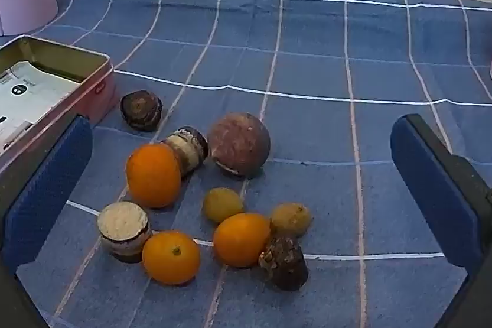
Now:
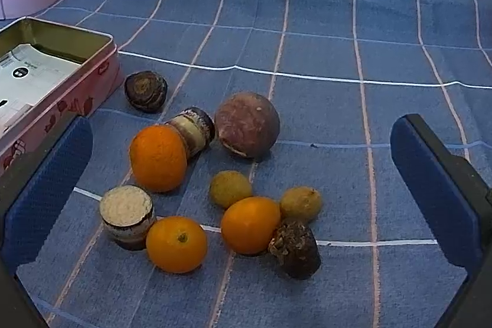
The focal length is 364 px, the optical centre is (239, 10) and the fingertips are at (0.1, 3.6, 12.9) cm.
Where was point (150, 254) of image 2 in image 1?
[146, 266]
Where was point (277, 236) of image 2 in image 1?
[267, 250]
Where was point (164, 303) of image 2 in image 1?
[159, 313]
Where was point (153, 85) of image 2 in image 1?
[149, 105]
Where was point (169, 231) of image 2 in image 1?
[164, 244]
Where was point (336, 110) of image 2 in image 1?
[326, 129]
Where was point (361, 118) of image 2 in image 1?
[350, 136]
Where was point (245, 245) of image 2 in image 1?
[236, 258]
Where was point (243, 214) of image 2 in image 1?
[234, 229]
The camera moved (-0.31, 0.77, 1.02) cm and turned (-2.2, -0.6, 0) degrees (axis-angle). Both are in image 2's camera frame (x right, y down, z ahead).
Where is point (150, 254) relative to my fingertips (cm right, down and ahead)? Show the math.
Same point in image 1: (146, 266)
Lens distortion: too large to triangulate
Depth by eye ≈ 16.7 cm
Right of the camera ≈ -5.0 cm
Down from the camera ≈ 13.7 cm
From the fingertips = (right, down, depth) − fingertips = (-5.0, 13.7, 16.7) − (0.1, 3.6, 12.9) = (-5.1, 10.1, 3.8) cm
If I closed now, would that point be between the fingertips? no
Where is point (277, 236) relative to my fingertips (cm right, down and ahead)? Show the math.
Same point in image 1: (267, 250)
Lens distortion: too large to triangulate
Depth by eye ≈ 17.5 cm
Right of the camera ≈ 2.1 cm
Down from the camera ≈ 12.6 cm
From the fingertips = (right, down, depth) − fingertips = (2.1, 12.6, 17.5) − (0.1, 3.6, 12.9) = (2.0, 9.0, 4.6) cm
If I closed now, would that point be between the fingertips? no
